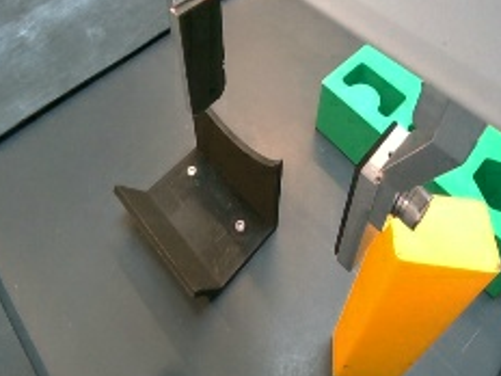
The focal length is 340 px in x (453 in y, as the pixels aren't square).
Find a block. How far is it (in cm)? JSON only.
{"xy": [409, 288], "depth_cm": 17.2}
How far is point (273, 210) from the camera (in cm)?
32.4
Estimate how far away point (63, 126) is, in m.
0.409
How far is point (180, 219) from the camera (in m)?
0.343
